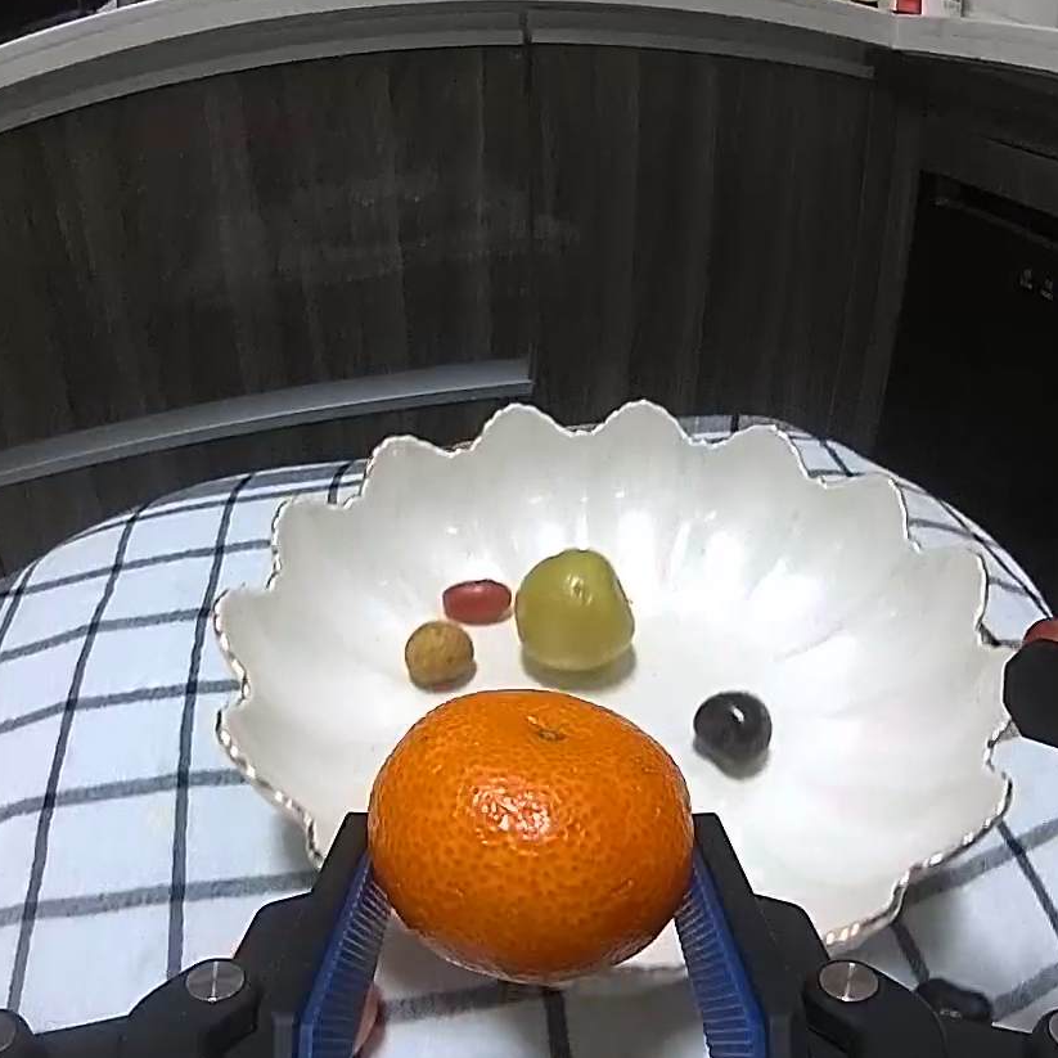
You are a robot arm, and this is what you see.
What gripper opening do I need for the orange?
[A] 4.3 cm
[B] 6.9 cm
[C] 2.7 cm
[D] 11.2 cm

A

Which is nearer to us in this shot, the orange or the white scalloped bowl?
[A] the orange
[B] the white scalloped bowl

A

